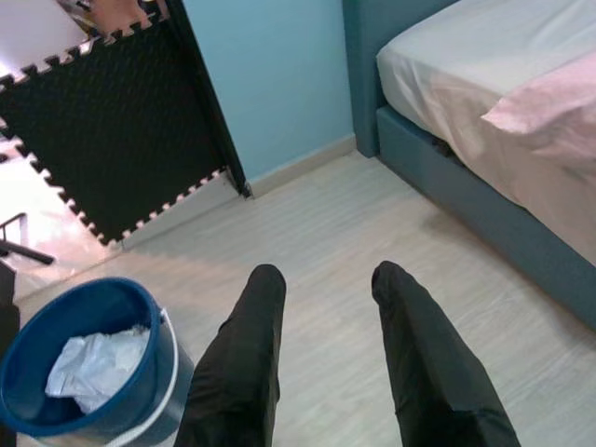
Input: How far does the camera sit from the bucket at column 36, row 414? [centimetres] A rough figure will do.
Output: 66 centimetres
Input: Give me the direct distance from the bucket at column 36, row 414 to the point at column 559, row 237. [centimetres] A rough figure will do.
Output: 100 centimetres
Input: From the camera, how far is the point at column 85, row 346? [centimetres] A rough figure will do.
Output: 76 centimetres
